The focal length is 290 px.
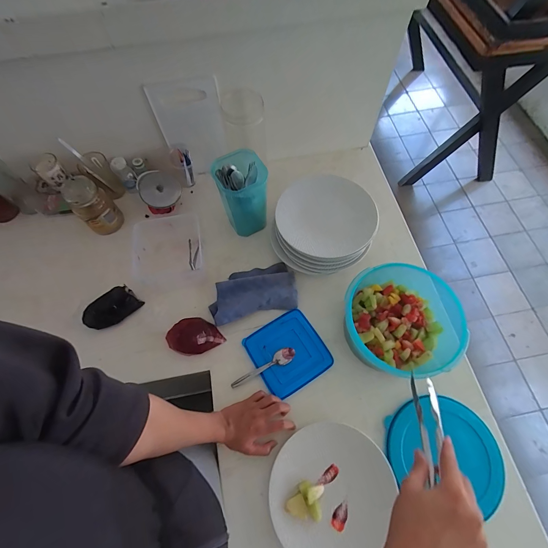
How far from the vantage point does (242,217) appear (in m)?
0.64

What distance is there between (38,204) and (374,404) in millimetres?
885

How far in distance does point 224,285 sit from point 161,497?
0.37 metres

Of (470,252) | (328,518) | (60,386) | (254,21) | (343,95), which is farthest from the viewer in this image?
(470,252)

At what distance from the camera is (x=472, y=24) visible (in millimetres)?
1121

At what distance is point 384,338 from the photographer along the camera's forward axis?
537mm

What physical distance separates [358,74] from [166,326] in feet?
2.38

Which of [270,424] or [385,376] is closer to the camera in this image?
[270,424]

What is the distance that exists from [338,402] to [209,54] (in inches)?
27.01

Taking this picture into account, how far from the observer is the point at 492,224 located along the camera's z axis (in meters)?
1.70

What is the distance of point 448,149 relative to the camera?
5.222 feet

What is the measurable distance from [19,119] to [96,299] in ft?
1.28

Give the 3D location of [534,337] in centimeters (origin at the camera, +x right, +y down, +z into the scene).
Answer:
(126.8, 31.1, 139.6)

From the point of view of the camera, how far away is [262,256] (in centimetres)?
66.0

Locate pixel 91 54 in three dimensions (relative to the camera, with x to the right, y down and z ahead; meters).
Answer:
(-0.311, -0.374, 0.488)

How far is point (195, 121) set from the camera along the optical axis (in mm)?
656

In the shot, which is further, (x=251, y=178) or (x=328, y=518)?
(x=251, y=178)

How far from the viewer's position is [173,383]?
0.56 m

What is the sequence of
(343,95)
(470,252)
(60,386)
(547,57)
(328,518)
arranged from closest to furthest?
1. (60,386)
2. (328,518)
3. (343,95)
4. (547,57)
5. (470,252)

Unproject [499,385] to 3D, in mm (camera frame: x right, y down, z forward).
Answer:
(1047, 514, 1328)

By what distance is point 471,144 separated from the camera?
6.333ft

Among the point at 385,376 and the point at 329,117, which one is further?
the point at 329,117

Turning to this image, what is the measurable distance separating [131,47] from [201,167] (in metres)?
0.30
